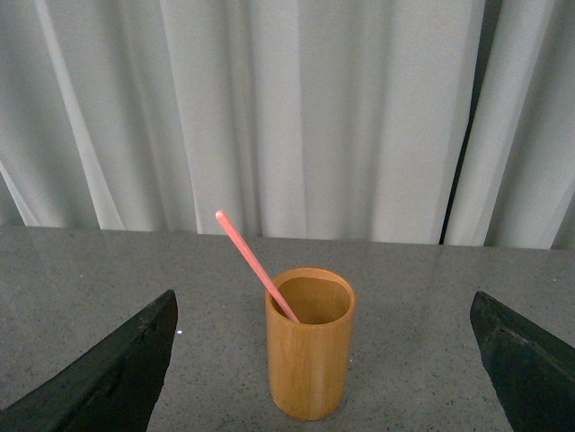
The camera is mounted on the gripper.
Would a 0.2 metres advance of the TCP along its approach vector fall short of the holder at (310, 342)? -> No.
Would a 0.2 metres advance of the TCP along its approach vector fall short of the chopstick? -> No.
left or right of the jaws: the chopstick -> left
